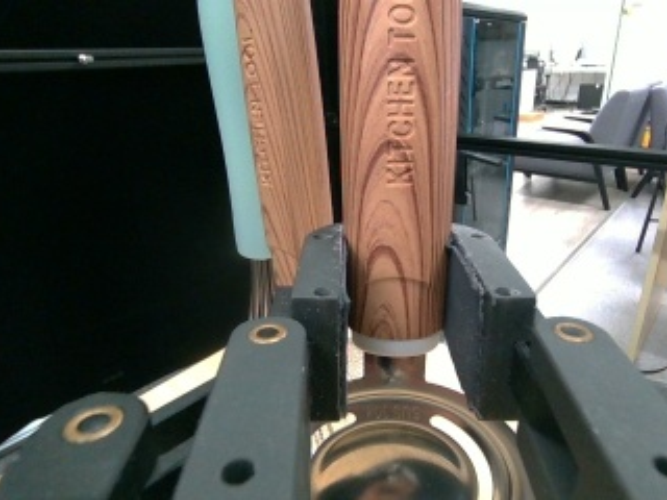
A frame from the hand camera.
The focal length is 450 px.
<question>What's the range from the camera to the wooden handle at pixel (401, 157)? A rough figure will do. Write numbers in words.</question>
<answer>Nine centimetres.</answer>
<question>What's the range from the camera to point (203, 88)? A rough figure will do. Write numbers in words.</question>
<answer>One hundred sixteen centimetres.</answer>
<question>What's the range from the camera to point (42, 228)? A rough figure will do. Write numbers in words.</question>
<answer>Ninety-nine centimetres.</answer>
